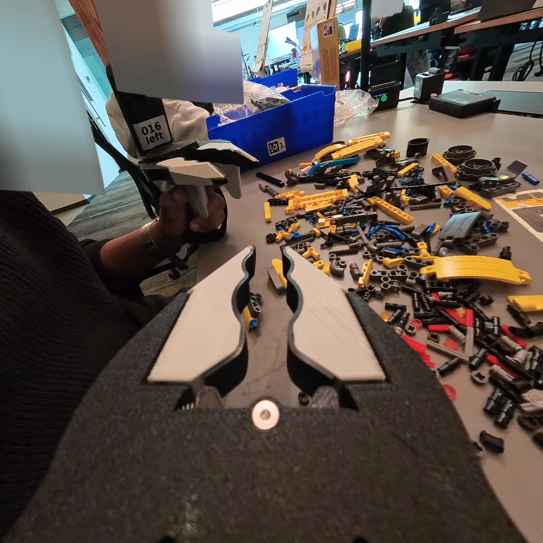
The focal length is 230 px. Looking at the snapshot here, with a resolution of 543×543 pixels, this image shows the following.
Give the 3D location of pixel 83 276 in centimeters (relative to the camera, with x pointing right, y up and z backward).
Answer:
(-21.7, -0.6, -26.3)

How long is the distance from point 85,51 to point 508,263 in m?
6.189

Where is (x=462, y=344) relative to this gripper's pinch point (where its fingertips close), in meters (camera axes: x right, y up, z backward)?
(0.133, -0.066, -0.006)

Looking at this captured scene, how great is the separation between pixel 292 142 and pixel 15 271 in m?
0.509

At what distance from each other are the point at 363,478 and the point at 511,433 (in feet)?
0.473

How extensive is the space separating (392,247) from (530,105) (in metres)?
0.474

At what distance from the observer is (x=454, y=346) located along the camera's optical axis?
0.157 metres

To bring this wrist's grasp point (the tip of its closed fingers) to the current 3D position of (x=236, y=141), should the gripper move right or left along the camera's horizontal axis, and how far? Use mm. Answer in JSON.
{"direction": "left", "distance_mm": 75}

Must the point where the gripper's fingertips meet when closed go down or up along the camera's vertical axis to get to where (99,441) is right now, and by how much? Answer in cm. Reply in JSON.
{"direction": "down", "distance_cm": 5.3}

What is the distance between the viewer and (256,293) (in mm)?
243

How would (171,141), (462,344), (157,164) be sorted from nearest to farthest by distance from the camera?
(462,344)
(157,164)
(171,141)

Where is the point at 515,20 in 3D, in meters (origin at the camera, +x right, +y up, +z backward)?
(1.362, 1.399, -1.271)

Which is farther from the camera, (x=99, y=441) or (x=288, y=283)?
(x=288, y=283)

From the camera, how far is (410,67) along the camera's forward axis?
100.76 inches

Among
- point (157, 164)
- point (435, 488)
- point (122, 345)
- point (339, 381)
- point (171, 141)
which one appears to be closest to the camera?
point (435, 488)

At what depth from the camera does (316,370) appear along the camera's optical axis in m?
0.067

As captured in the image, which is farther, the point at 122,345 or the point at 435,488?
the point at 122,345

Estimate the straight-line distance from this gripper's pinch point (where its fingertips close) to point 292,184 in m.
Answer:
0.306

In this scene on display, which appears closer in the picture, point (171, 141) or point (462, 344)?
point (462, 344)

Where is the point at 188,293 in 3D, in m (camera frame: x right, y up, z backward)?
(-0.035, -0.009, -0.095)

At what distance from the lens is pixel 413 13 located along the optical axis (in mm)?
2626

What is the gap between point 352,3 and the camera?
4.043 metres

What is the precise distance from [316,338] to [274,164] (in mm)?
522

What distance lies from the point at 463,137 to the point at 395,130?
0.140m

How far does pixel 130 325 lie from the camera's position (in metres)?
0.294

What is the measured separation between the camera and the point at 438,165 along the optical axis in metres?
0.339

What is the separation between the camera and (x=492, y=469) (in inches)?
4.50
